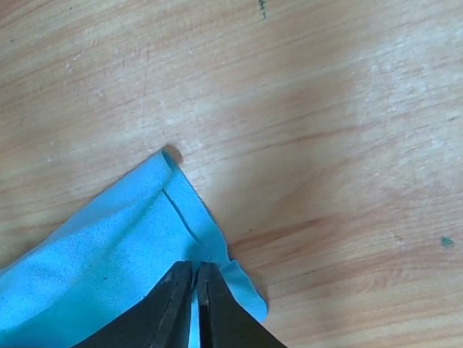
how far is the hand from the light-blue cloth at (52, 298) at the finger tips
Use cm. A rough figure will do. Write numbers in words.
Five centimetres
